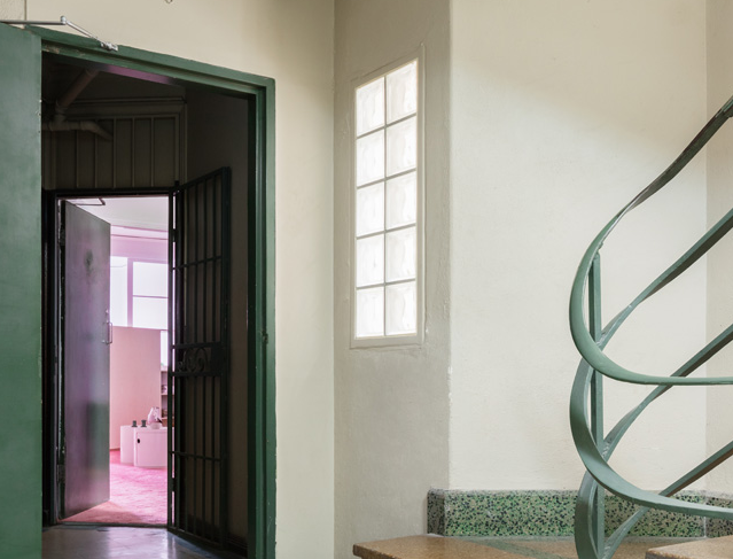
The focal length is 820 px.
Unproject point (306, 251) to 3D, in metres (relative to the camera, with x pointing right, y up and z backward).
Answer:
(-0.28, 0.13, -3.94)

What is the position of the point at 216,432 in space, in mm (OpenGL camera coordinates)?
(-936, -959, -5173)

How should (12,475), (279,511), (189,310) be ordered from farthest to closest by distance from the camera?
1. (189,310)
2. (279,511)
3. (12,475)

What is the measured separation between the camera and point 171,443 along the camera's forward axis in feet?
18.5

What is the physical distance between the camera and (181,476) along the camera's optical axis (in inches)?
219

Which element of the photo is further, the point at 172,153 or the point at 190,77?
the point at 172,153

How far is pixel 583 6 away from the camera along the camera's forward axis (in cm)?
336

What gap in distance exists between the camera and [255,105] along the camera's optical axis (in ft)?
12.9

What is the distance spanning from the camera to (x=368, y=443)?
3674 mm

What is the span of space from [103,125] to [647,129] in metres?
4.02

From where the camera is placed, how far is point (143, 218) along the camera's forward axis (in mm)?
10562

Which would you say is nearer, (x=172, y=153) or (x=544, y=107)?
(x=544, y=107)

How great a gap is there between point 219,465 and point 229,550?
0.52 meters

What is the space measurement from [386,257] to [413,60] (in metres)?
0.86

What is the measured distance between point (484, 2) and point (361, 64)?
75 centimetres

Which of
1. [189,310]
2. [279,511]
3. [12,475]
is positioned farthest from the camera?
[189,310]

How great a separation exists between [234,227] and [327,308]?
1291 millimetres

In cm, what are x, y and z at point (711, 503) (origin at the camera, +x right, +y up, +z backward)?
(132, -86, -303)

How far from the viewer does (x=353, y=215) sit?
153 inches

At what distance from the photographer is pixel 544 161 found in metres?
3.31

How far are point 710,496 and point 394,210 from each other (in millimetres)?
1769

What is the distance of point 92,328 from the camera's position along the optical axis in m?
6.51

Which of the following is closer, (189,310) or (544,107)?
(544,107)
